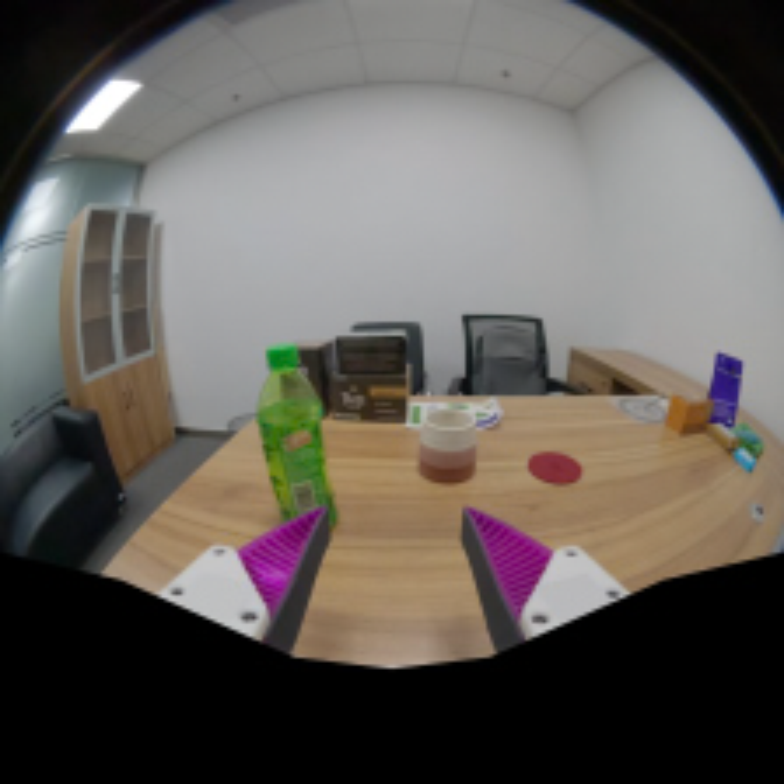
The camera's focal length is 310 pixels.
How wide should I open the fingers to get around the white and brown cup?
roughly 2.7 inches
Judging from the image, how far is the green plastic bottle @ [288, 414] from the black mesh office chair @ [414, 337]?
The distance is about 51.3 inches.
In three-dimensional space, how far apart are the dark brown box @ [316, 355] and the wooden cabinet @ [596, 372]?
I'd say 46.6 inches.
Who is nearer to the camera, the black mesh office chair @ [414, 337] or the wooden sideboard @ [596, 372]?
The closer one is the wooden sideboard.
